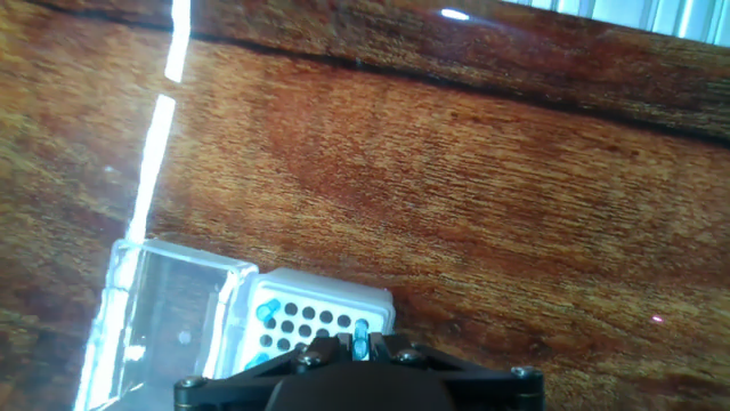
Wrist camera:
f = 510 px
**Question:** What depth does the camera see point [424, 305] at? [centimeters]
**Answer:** 35.1 centimeters from the camera.

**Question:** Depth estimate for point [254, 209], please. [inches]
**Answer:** Depth: 14.0 inches.

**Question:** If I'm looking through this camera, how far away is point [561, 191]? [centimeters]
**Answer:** Maybe 34.2 centimeters.

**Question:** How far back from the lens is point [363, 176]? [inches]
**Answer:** Around 13.8 inches.

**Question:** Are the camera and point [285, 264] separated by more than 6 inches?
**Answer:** Yep

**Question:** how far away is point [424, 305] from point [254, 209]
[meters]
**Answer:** About 0.134 meters.

